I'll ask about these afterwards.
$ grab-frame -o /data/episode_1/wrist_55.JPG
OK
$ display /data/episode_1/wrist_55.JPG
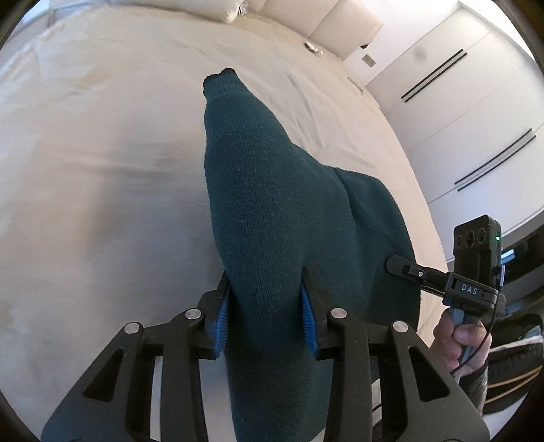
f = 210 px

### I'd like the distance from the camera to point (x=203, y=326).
It's roughly 7 cm from the lens.

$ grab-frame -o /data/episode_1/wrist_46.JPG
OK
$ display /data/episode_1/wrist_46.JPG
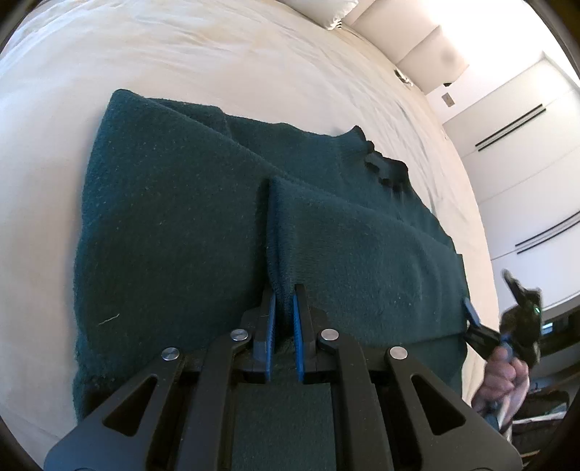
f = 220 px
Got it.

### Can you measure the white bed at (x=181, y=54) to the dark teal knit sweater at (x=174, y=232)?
Best guess: 21 cm.

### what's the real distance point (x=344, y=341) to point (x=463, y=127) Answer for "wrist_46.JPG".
That's roughly 273 cm.

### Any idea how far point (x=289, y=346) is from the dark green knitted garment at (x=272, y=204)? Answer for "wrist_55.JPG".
My estimate is 8 cm.

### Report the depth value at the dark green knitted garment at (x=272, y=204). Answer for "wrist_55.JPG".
It's about 11 cm away.

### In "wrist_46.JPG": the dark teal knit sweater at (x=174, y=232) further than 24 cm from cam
Nope.

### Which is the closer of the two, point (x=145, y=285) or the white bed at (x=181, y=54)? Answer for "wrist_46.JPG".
Point (x=145, y=285) is closest.

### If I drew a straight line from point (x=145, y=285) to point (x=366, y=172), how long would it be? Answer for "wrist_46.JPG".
The distance is about 24 cm.

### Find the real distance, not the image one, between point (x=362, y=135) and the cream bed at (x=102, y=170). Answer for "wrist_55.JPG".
approx 79 cm

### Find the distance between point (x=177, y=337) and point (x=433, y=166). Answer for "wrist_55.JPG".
The distance is about 221 cm.

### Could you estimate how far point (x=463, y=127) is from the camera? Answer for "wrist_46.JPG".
Around 164 cm.

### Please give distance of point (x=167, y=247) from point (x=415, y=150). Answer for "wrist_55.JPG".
Roughly 223 cm in a straight line.

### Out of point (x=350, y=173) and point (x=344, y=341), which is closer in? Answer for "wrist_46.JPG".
Point (x=344, y=341) is nearer.

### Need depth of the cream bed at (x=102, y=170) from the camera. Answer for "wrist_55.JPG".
The depth is 19 cm.

